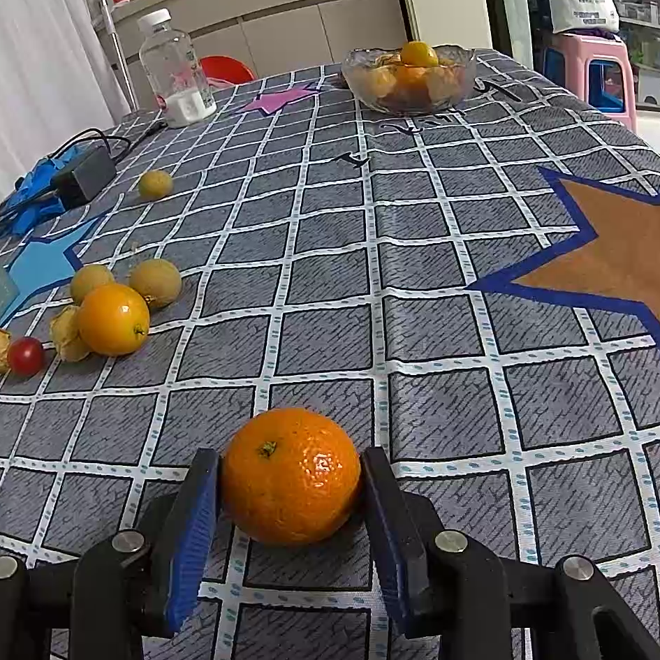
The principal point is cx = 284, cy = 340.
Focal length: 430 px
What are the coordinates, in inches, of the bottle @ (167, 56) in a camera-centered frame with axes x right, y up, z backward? -5.9, 14.0, -16.6
